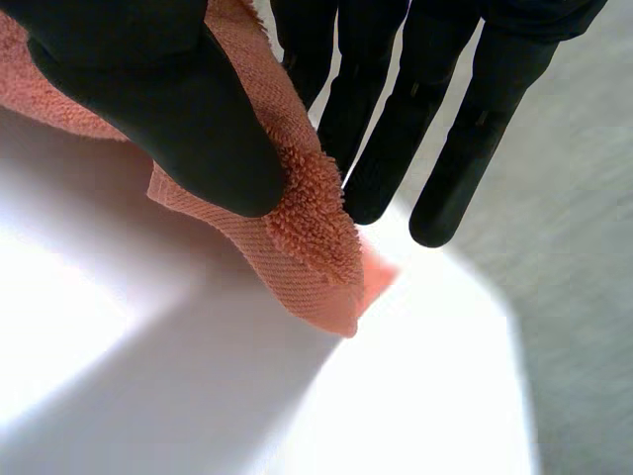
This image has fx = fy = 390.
> Say the depth of the surface at x=553, y=132.
approximately 50.7 centimeters
> Find which of the surface at x=546, y=451 and the surface at x=612, y=253 lies farther from the camera.
the surface at x=546, y=451
> 27 centimeters: is the surface at x=594, y=303 farther than that from the camera? Return a boolean.
true
> Please give distance of the surface at x=553, y=132 from the surface at x=469, y=77.
approximately 13.1 centimeters
> Report the depth value at the surface at x=469, y=77.
approximately 52.0 centimeters
> How far back from the lens is the surface at x=53, y=413?
approximately 17.6 centimeters
